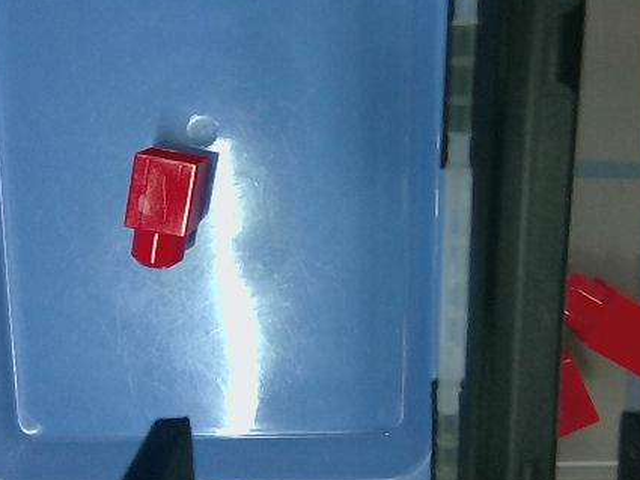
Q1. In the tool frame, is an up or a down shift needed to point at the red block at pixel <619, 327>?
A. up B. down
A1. B

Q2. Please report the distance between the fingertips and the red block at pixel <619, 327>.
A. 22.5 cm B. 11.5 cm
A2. A

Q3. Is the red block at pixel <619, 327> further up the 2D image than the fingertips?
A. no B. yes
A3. B

